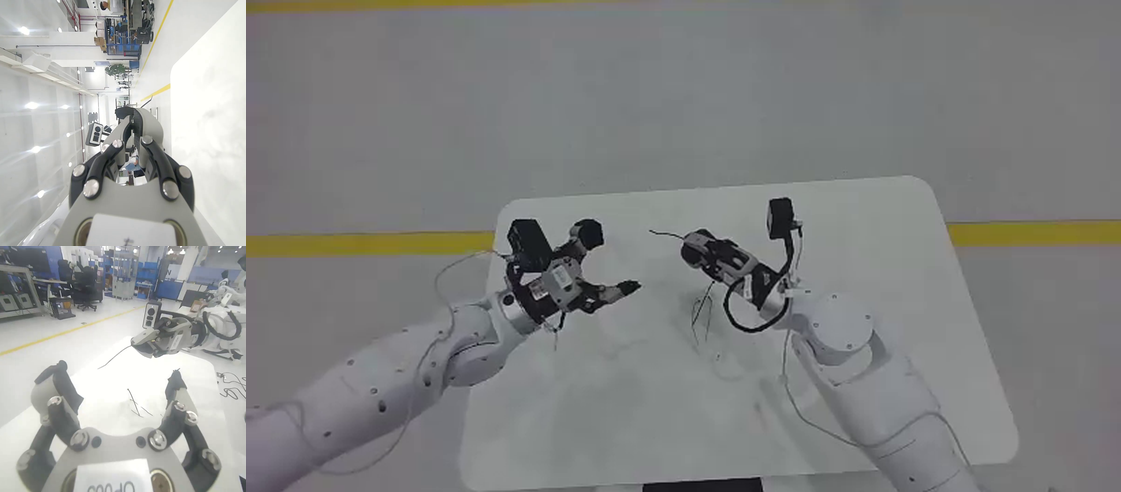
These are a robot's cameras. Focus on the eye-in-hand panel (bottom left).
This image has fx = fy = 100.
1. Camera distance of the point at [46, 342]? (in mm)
1828 millimeters.
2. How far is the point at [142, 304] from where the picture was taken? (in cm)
460.6 centimeters.
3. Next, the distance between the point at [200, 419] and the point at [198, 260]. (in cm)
697.7 centimeters.
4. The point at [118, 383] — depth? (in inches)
17.9 inches.
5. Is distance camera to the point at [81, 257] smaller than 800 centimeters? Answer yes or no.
Yes.
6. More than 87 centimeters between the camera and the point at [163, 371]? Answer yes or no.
No.
